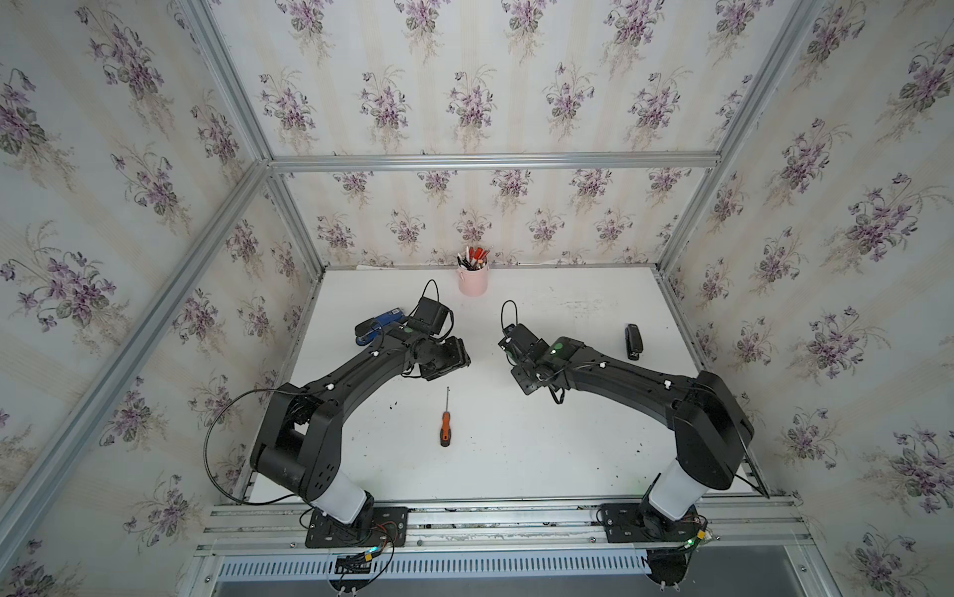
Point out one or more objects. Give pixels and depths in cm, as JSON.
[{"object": "orange handled screwdriver", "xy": [445, 433], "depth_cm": 85.2}, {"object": "white ventilation grille strip", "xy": [581, 565], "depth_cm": 71.3}, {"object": "small black remote device", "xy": [633, 337], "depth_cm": 101.1}, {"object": "pink pen cup", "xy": [472, 283], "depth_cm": 114.0}, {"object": "red and black pens", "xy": [474, 259], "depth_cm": 111.0}, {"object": "aluminium front rail frame", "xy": [745, 528], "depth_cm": 76.0}]
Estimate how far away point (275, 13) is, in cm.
73.1
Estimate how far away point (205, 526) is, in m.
0.75
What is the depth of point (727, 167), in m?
0.97
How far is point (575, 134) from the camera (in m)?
0.95
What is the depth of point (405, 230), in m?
1.16
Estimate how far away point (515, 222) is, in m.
1.14
